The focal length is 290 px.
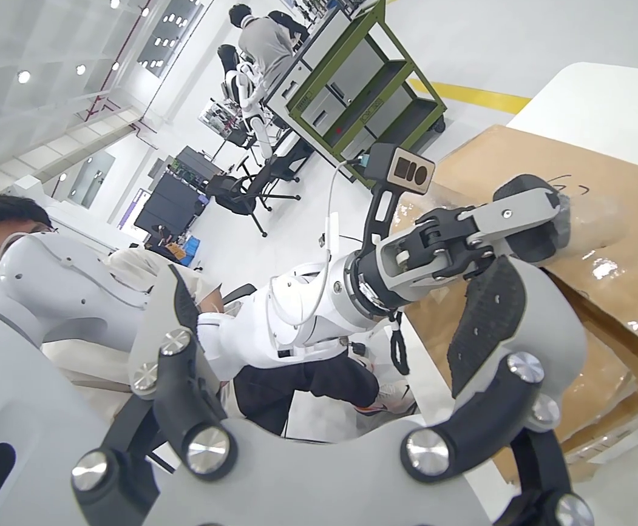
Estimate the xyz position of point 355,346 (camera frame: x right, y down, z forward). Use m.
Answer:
(0.157, 0.399, 1.395)

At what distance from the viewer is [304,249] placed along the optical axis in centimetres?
234.2

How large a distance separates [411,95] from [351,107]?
39.1cm

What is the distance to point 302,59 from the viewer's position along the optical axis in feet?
5.573

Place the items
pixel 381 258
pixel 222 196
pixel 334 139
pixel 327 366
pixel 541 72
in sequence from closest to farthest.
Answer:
1. pixel 381 258
2. pixel 327 366
3. pixel 541 72
4. pixel 334 139
5. pixel 222 196

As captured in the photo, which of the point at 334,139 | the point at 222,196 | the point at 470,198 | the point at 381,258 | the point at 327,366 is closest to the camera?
the point at 381,258

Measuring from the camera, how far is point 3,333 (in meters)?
0.250

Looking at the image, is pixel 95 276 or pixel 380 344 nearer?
pixel 95 276

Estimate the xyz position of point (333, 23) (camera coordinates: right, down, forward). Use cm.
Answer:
(7.1, -139.9, 159.7)

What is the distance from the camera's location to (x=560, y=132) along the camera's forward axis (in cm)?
44.1

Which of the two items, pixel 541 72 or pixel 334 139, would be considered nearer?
pixel 541 72

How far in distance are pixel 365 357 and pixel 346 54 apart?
59.29 inches

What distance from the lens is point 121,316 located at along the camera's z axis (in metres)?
0.410

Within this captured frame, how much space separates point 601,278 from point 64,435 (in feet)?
1.437

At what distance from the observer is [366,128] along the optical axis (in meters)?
1.895

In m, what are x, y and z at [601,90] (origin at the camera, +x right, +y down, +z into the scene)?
(0.458, -0.280, 0.409)

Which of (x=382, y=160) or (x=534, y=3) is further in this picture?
(x=534, y=3)

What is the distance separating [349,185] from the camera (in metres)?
2.328

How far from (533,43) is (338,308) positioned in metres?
2.047

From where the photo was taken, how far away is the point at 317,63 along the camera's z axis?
66.54 inches

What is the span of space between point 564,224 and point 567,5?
85.37 inches

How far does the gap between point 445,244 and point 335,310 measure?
0.122 metres

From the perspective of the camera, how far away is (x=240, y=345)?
361 millimetres
